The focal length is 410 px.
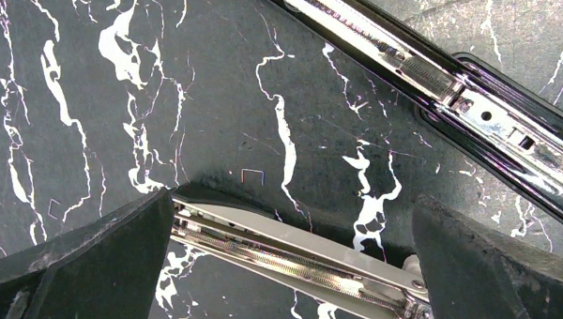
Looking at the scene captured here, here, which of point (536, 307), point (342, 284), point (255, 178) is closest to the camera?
point (536, 307)

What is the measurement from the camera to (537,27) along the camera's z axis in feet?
0.548

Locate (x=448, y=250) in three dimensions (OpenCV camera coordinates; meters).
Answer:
(0.047, 0.025, 0.111)

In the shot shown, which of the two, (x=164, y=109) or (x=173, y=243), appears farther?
(x=173, y=243)

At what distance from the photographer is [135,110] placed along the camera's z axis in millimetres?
240

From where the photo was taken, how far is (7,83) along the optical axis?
0.870 ft

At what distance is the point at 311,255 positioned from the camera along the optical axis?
0.203 metres

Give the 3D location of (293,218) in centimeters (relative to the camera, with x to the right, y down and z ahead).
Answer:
(0.7, 3.2, 22.5)

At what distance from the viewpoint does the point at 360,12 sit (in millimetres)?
176

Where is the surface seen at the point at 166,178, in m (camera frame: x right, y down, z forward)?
(-0.068, 0.011, 0.245)

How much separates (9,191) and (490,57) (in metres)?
0.312

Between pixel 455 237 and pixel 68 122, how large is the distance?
239 millimetres

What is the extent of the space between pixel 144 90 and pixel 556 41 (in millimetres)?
207

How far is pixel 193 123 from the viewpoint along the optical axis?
230mm

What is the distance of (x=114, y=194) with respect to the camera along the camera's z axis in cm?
25.9

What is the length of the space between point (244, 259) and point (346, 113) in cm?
9.1

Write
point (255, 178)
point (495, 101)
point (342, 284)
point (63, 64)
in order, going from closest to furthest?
1. point (495, 101)
2. point (342, 284)
3. point (255, 178)
4. point (63, 64)

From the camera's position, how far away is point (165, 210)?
14.7 cm

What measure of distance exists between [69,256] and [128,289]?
0.100ft

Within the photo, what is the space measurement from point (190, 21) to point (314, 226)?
0.422 feet

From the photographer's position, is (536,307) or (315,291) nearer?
(536,307)

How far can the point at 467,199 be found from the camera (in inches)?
7.60
